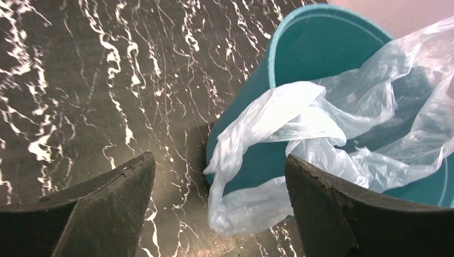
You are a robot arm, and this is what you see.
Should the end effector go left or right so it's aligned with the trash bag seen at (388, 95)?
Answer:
Right.
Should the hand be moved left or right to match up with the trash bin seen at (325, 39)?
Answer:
Right.
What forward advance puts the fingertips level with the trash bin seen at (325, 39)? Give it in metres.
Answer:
~0.196 metres.
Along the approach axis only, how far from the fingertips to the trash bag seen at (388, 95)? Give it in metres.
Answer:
~0.112 metres.
